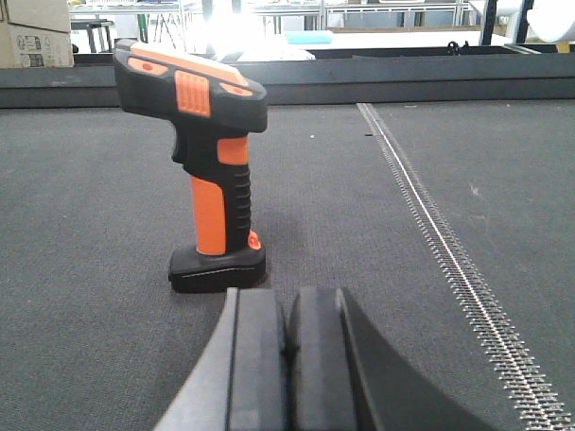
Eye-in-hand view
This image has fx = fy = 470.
Question: Find the distance between the metal zip-like strip at x=438, y=241 and the camera. (Unit: millimetres) Leave out the unit.
Answer: 434

Question: What's the depth of pixel x=495, y=146 in this frame in millimetres? Leave out the unit.
Answer: 661

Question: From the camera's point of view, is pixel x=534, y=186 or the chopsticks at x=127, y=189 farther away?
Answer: no chopsticks visible

